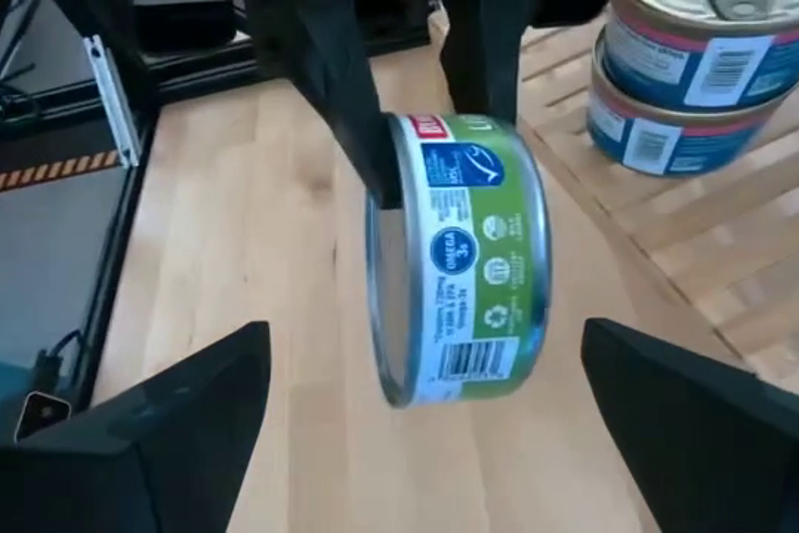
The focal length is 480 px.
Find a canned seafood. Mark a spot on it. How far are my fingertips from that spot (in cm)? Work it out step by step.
Where the fingertips would meet: at (426, 350), depth: about 10.9 cm
Canned seafood: at (456, 246), depth: about 10.9 cm
Ahead = object depth - fingertip depth = 10.9 - 10.9 = 0.0 cm
Right of the fingertips: about 0.7 cm
Down from the fingertips: about -2.3 cm
Distance = sqrt(ahead^2 + right^2 + down^2) = sqrt(0.0^2 + 0.7^2 + (-2.3)^2) = 2.4 cm
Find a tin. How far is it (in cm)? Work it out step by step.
Location: (666, 142)
Opposite edges: (588, 96), (747, 142)
Apparent size = sqrt((747 - 588)^2 + (142 - 96)^2) = 166 px
Real size: about 7.3 cm
Depth = focal length * real size / apparent size = 480 * 7.3 / 166 = 21.1 cm
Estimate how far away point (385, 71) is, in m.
0.58
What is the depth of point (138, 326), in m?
0.47
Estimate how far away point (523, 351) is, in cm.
11.7
